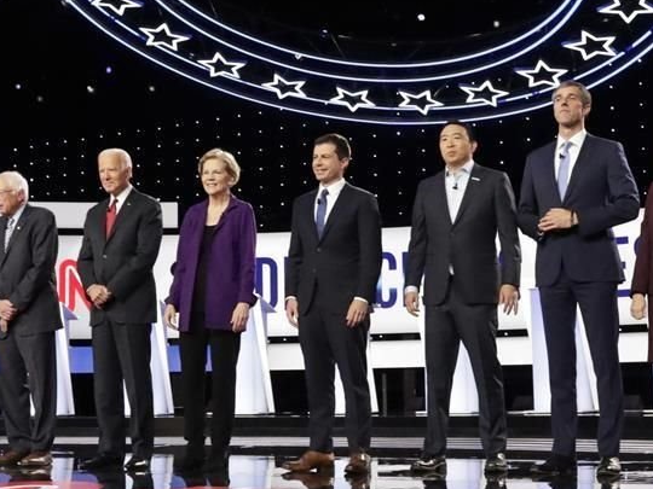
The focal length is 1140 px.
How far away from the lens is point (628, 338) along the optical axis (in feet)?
27.6

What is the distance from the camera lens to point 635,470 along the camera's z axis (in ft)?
15.6

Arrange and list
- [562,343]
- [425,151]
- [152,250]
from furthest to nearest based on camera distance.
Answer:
[425,151]
[152,250]
[562,343]

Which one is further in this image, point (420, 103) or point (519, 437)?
point (420, 103)

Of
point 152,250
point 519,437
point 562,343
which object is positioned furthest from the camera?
point 519,437

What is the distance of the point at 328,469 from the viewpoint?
479 cm

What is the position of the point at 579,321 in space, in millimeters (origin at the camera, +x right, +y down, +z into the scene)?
(1754, 536, 7906)

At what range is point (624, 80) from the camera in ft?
37.8

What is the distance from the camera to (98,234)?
17.6ft

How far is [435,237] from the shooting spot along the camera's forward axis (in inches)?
189

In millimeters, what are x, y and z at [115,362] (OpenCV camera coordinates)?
(-987, 554, 5321)

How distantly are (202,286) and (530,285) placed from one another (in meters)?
3.83

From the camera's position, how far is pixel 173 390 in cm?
1147

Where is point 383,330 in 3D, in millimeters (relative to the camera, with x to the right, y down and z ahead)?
(461, 690, 9157)

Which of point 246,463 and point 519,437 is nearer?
point 246,463

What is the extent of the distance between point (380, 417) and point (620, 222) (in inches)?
166

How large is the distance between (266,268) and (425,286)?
4431 mm

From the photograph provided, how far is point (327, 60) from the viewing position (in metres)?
10.8

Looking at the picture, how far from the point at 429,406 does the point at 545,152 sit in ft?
3.77

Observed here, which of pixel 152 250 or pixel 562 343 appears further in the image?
pixel 152 250

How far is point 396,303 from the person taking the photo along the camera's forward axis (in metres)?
9.11

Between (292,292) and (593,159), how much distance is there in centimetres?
141

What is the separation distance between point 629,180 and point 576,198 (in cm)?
22
